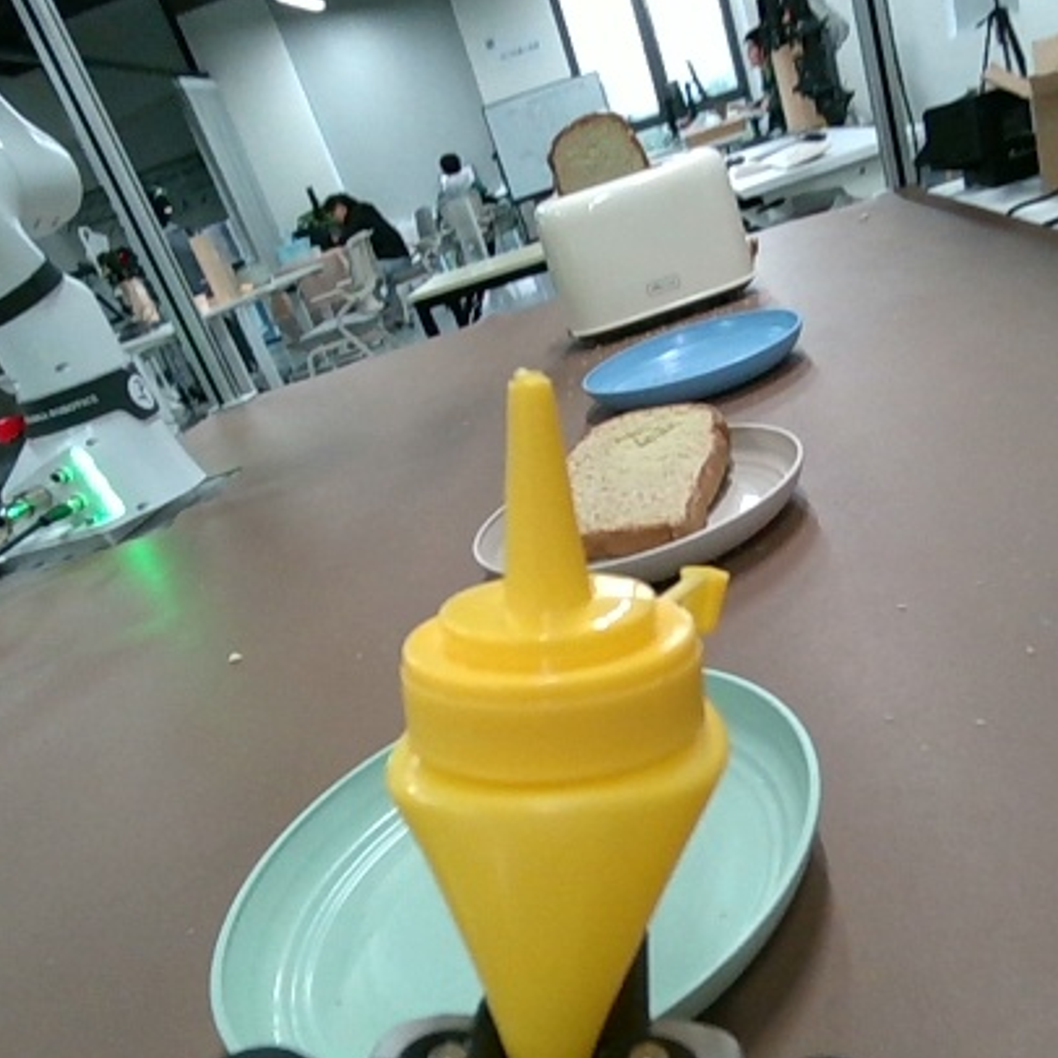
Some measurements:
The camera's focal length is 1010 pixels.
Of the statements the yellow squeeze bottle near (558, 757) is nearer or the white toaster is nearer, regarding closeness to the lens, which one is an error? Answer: the white toaster is nearer
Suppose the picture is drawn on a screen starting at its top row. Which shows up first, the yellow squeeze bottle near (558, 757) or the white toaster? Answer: the white toaster
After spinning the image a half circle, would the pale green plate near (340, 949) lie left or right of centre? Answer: right
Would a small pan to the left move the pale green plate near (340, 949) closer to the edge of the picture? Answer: no
